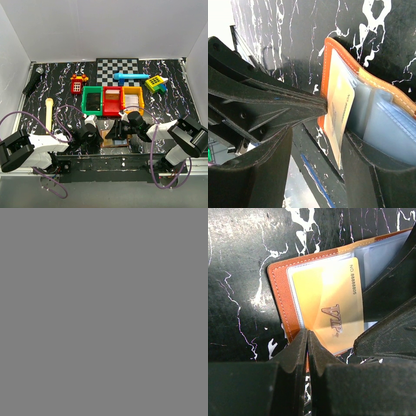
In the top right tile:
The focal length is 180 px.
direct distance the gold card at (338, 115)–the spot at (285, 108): 5 centimeters
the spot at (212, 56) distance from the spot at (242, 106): 5 centimeters
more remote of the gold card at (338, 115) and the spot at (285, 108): The spot at (285, 108)
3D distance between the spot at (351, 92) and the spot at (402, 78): 3 centimeters
